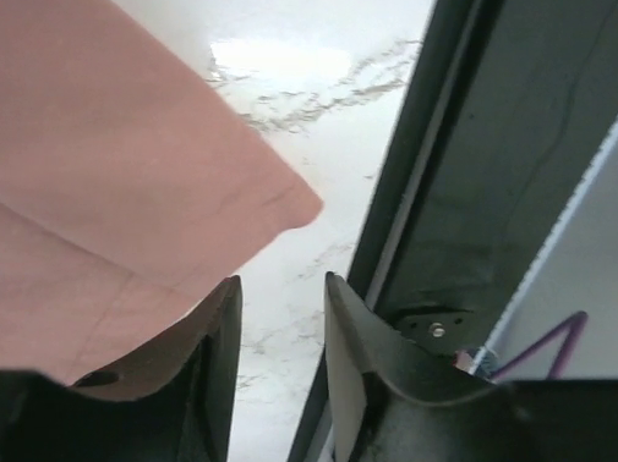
> Guess how far the spot at (371, 295) is from the lens. Give it in centimetres. Digits only.
34.0
> Looking at this photo, what's the depth of the spot at (558, 258) in centimetres? Digits only.
37.4
> How much distance separates the camera from the spot at (590, 126) in centimetres? Digits only.
30.0
